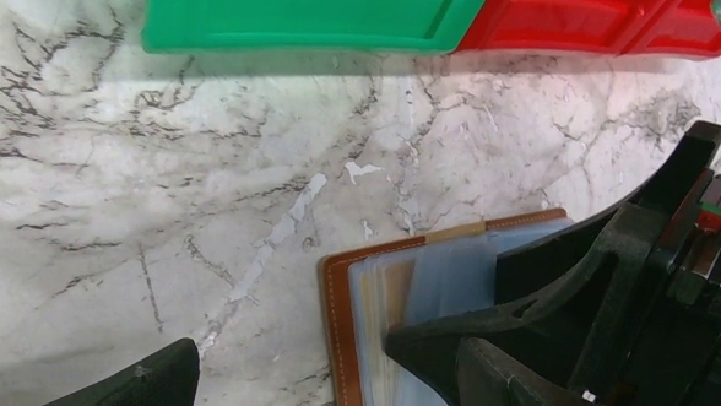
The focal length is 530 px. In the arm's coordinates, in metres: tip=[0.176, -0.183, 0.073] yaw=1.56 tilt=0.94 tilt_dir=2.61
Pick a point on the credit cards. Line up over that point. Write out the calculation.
Credit cards: at (380, 384)
Going straight down, the gripper lands at: (234, 316)
Offset right in the image ≈ 0.066 m
Offset up in the image ≈ -0.037 m
Image right, in the arm's axes = (cos(yaw), sin(yaw)) = (cos(1.56), sin(1.56)) = (0.011, 1.000)
Image up, in the arm's axes = (-sin(yaw), cos(yaw)) = (-1.000, 0.011)
Move = offset right × image right + offset up × image up = 0.066 × (0.011, 1.000) + (-0.037) × (-1.000, 0.011) = (0.038, 0.066) m
Target = tip + move = (0.176, -0.183) + (0.038, 0.066) = (0.214, -0.117) m
Distance to move = √(0.038² + 0.066²) = 0.076 m
Already lined up (within 0.02 m)? 0.076 ≥ 0.02, so no
